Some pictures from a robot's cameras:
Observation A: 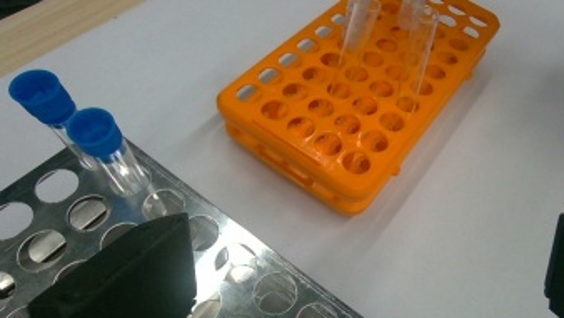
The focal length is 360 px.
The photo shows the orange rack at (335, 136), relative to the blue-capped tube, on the right.
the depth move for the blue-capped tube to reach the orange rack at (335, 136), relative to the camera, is farther
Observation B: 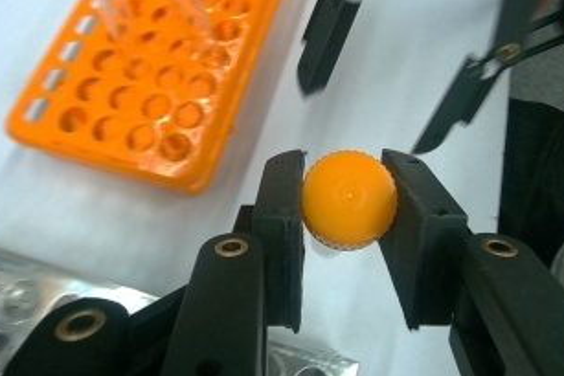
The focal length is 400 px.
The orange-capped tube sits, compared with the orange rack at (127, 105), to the right in the photo.
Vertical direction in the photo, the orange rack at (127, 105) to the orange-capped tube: down.
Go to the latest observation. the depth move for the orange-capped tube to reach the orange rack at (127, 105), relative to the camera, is farther
